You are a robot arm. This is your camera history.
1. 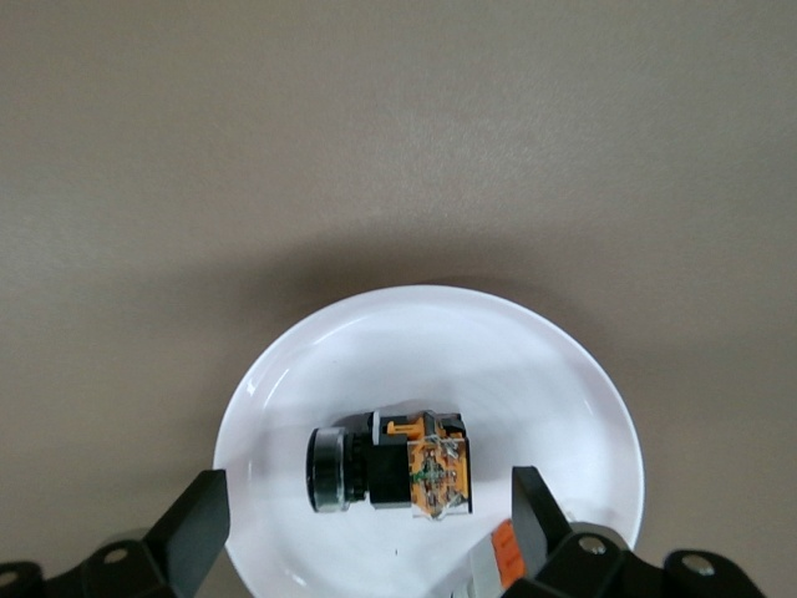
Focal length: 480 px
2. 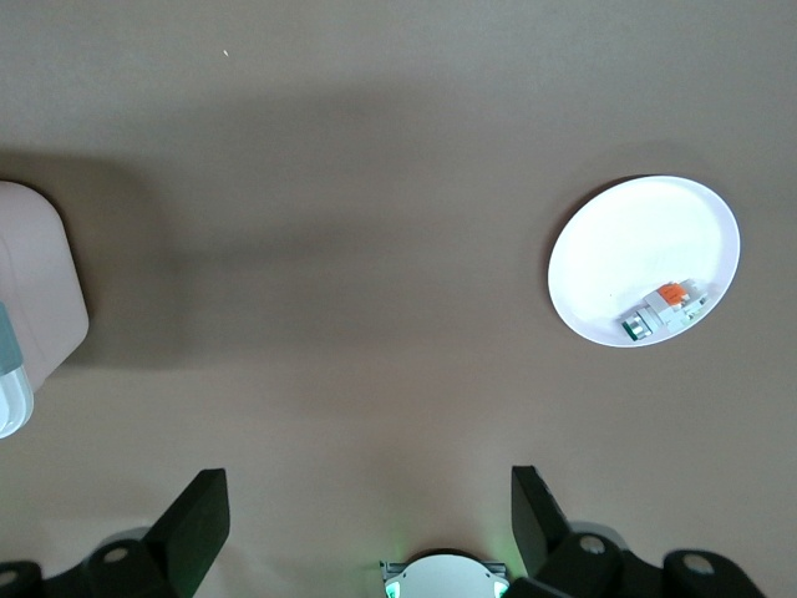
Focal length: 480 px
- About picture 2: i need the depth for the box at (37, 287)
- 451 millimetres, roughly.
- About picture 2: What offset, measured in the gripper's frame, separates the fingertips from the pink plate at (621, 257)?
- It's 241 millimetres to the right, 66 millimetres up and 337 millimetres forward.
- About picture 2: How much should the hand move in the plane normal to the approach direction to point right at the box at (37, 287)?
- Just 330 millimetres to the left and 39 millimetres up.
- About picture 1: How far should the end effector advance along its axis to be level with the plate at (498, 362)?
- Around 50 millimetres forward.
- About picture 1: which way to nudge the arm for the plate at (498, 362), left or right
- The answer is right.
